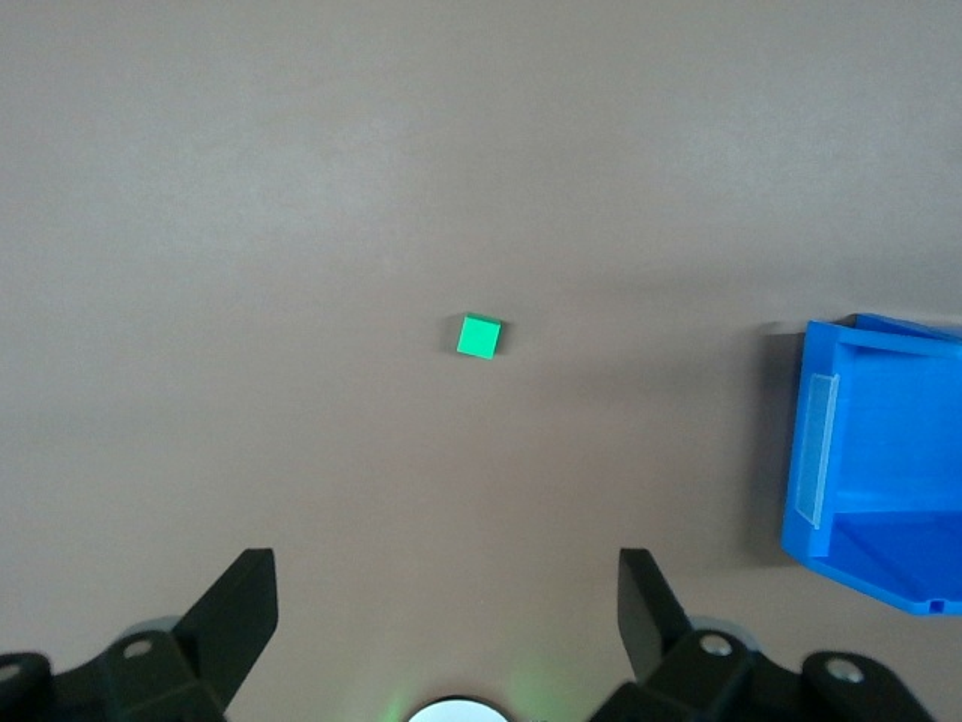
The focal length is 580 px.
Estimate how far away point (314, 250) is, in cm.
56.5
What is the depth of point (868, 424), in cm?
60.7
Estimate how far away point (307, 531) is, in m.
0.64
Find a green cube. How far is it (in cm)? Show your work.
Position in the image: (478, 331)
Edges: (474, 356), (483, 316)
Apparent size = sqrt((483 - 474)^2 + (356 - 316)^2) = 41 px
Real size: about 4.0 cm
Depth = focal length * real size / apparent size = 580 * 4.0 / 41 = 56.6 cm
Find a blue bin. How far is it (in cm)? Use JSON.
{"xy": [874, 504], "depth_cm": 63.0}
